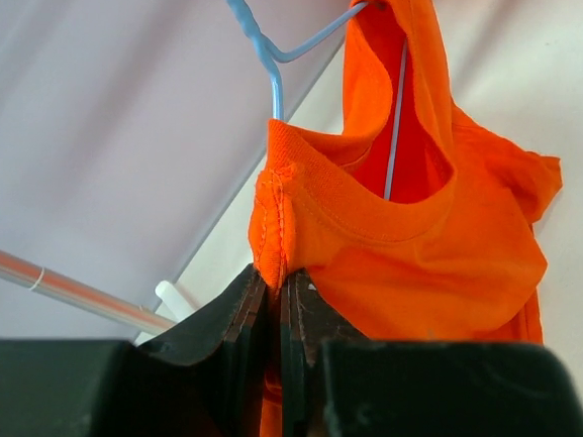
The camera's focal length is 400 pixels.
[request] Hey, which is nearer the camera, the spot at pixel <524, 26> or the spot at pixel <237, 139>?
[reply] spot at pixel <524, 26>
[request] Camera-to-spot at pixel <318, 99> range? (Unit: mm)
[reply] 676
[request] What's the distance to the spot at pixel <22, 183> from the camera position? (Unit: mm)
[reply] 521
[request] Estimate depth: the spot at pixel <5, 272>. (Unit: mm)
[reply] 335
